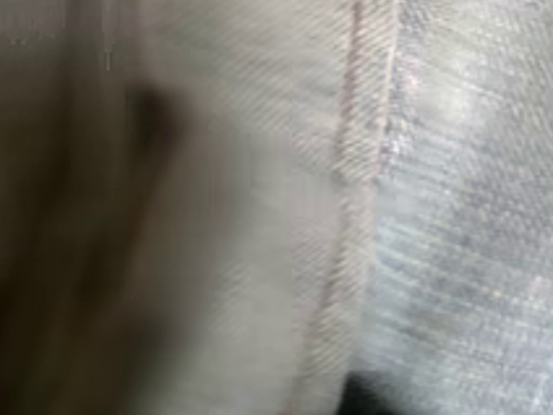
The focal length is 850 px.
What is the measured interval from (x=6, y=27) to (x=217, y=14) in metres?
0.026

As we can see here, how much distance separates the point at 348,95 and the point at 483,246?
0.027m

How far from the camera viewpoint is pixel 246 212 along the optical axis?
10.4cm

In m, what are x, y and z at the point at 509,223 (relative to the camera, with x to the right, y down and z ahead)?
(0.030, 0.002, 0.120)

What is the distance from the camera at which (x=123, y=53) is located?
0.099 m

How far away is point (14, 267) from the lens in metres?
0.097

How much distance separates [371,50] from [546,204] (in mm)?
32

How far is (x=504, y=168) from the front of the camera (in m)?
0.119

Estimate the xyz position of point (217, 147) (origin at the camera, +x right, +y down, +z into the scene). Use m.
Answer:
(-0.007, -0.007, 0.104)

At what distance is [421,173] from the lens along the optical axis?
0.378 ft

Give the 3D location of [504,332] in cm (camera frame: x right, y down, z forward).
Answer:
(2.9, 1.6, 12.2)

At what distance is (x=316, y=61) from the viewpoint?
0.109m

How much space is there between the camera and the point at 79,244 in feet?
0.321

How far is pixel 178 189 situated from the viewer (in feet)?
0.332

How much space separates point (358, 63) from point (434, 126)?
0.044ft

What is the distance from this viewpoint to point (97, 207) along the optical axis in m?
0.099
